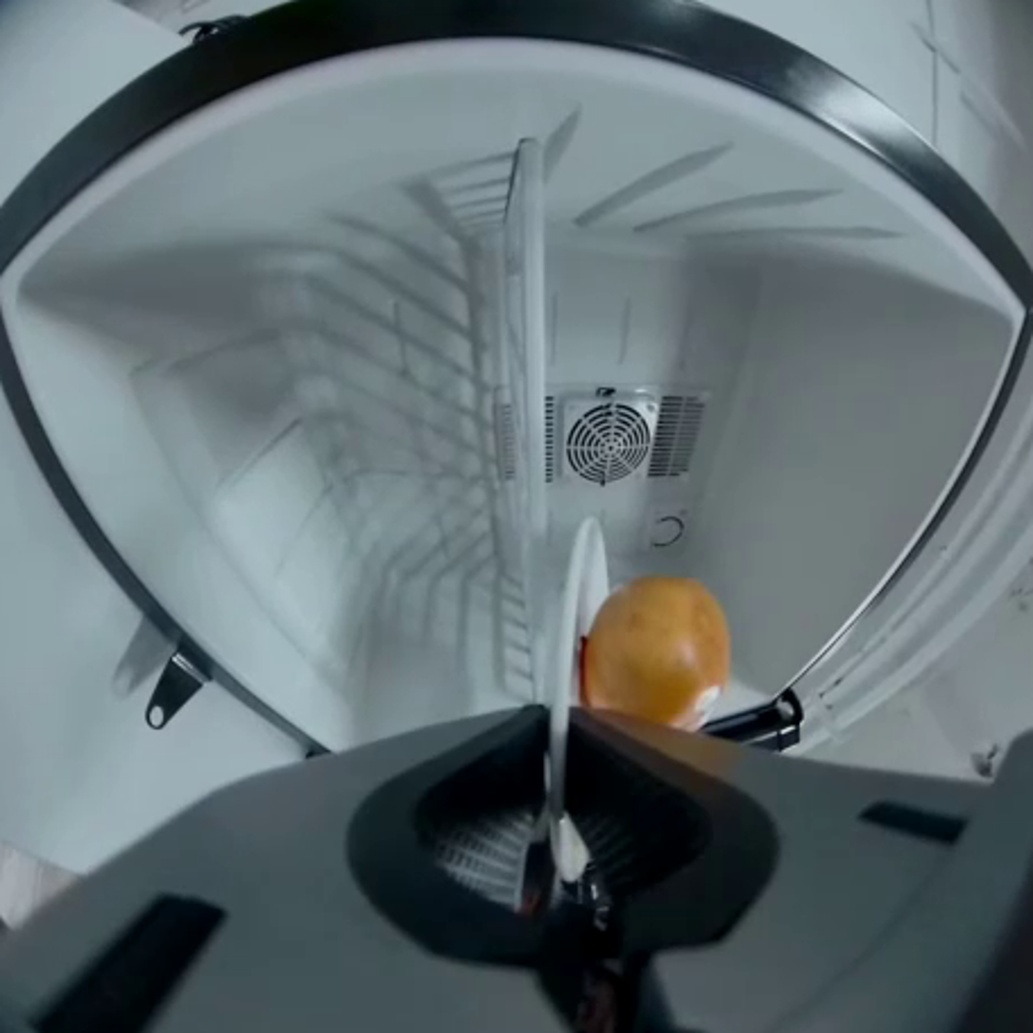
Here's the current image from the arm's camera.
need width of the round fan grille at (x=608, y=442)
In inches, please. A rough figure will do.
3in
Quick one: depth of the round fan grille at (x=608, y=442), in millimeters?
312mm
